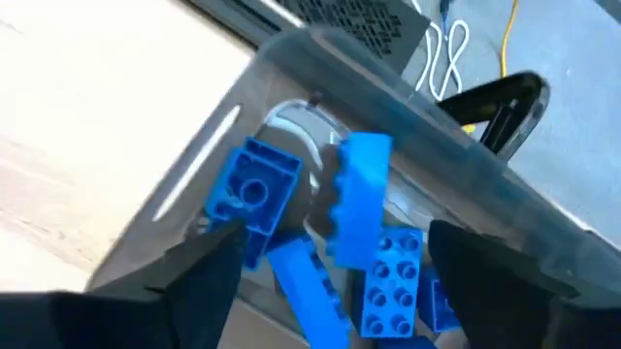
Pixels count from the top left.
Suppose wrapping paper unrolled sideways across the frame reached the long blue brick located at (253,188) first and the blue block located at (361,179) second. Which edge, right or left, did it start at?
left
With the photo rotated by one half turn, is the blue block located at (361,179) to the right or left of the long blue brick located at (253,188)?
left
